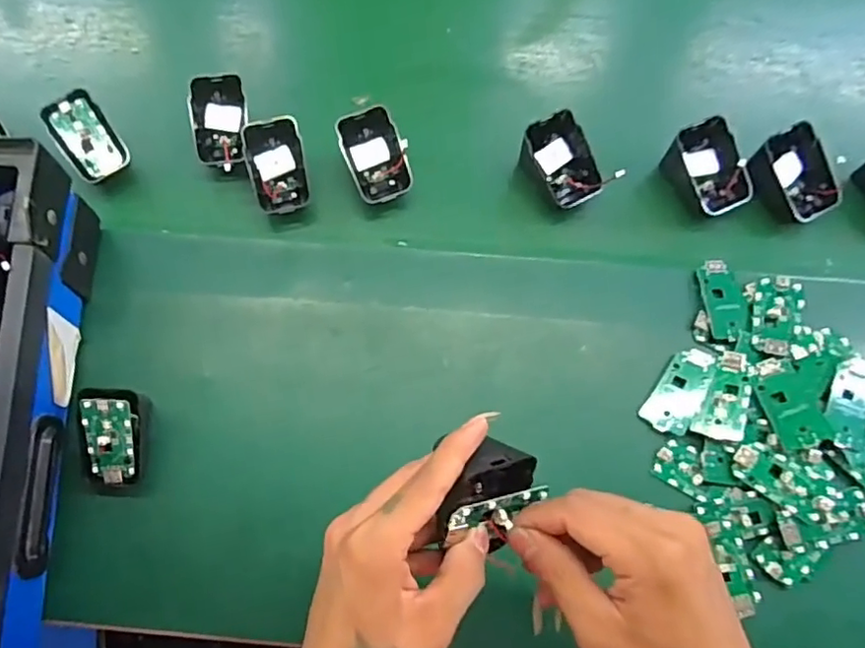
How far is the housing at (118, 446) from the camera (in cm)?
40.2
